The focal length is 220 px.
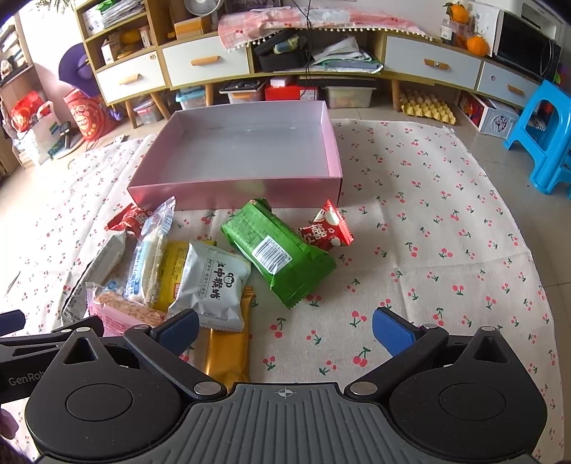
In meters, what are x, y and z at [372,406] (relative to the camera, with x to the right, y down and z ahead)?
(0.023, 0.045, 0.042)

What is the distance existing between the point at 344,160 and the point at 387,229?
12.1 cm

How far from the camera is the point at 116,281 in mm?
195

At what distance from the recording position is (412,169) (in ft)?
0.90

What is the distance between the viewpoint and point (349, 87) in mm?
901

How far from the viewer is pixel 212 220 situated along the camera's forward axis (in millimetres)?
246

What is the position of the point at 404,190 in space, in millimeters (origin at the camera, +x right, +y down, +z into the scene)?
(156, -61, 253)

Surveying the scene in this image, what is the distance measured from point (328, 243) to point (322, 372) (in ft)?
0.37

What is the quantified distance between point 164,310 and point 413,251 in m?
0.25

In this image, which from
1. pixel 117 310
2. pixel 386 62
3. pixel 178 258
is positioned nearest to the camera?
pixel 117 310

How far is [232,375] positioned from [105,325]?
127 mm

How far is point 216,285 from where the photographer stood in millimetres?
177

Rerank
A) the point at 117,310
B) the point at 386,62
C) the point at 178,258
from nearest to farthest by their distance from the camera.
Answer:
the point at 117,310, the point at 178,258, the point at 386,62

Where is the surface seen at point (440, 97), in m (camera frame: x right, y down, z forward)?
(1.082, -0.966, 1.013)

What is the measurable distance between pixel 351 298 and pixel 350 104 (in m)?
1.15

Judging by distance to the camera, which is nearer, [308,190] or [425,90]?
[308,190]

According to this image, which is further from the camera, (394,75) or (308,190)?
(394,75)

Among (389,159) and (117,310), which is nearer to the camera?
(117,310)

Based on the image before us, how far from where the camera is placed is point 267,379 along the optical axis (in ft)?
0.51

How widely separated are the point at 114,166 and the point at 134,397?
0.46 metres

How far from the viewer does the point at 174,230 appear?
0.24 meters

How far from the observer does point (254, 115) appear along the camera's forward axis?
329 mm

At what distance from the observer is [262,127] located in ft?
1.10
